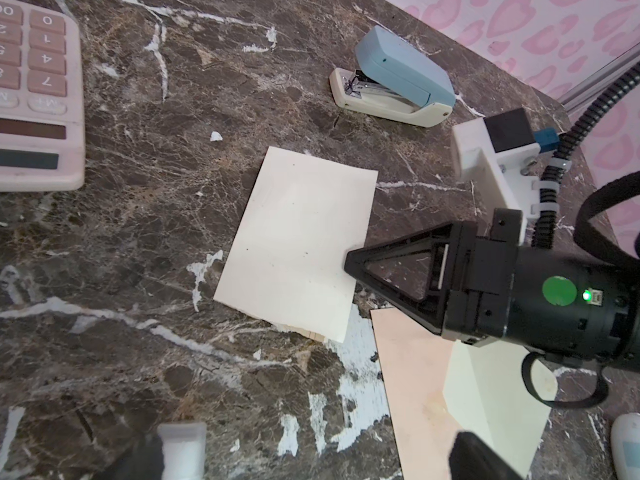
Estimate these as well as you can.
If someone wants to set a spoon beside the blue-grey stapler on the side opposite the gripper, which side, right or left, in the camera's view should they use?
Right

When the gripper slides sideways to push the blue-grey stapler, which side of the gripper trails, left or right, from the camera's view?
Left

